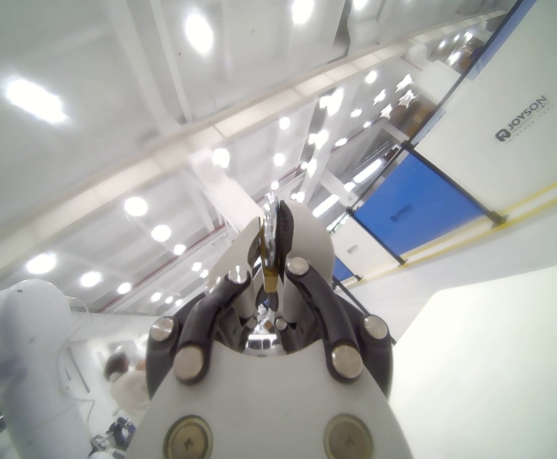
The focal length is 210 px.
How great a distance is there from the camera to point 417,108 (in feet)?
16.180

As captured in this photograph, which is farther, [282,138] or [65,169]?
[282,138]

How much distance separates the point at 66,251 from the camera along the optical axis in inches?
119.79

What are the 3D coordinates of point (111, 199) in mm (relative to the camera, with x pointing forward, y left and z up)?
(2525, 2084, 250)

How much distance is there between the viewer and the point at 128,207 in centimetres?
321.1

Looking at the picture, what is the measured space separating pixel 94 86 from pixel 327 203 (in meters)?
5.403

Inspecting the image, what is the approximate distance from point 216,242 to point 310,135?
3.621 meters

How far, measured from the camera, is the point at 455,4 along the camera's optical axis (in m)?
4.118

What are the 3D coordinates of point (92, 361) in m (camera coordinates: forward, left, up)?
(4.354, 4.234, -3.218)

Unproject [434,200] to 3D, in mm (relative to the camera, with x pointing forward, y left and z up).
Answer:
(2264, -1714, 212)

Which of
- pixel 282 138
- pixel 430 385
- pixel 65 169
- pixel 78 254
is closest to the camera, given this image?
pixel 430 385

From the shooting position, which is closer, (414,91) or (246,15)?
(246,15)

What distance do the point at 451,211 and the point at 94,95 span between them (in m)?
4.051

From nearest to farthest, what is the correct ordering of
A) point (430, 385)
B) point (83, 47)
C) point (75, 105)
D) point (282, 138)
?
point (430, 385)
point (83, 47)
point (75, 105)
point (282, 138)

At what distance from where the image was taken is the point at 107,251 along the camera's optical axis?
3.618m

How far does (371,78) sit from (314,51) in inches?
58.98

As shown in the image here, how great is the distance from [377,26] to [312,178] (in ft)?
10.770

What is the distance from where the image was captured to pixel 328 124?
4.413 meters

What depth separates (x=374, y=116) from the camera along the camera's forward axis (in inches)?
212.77

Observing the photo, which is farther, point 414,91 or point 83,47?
point 414,91

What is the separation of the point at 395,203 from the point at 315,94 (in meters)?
2.236

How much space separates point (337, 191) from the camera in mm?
5733

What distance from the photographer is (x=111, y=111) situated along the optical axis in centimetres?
233.8
